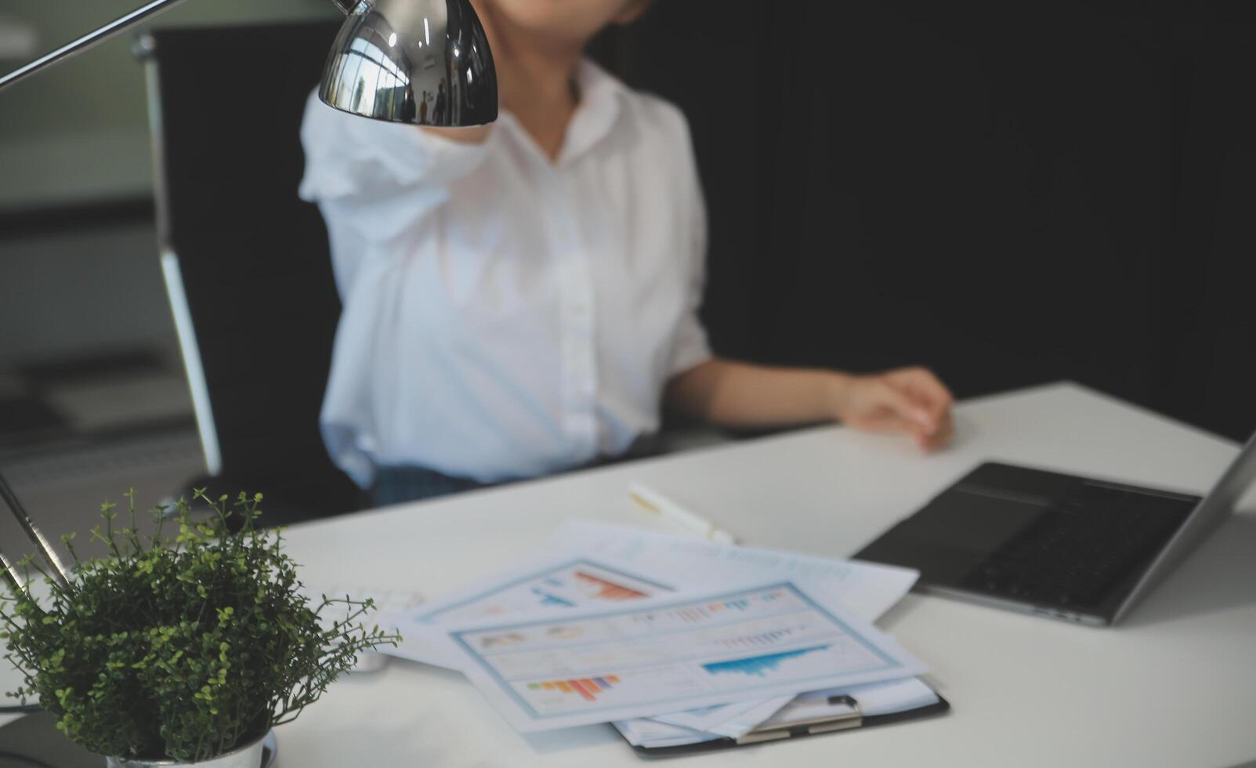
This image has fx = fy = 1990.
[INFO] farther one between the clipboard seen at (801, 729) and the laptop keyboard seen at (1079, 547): The laptop keyboard.
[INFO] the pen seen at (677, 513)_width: 1.2 cm.
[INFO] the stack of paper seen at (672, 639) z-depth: 118.2 cm.
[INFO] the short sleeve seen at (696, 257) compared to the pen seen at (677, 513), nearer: The pen.
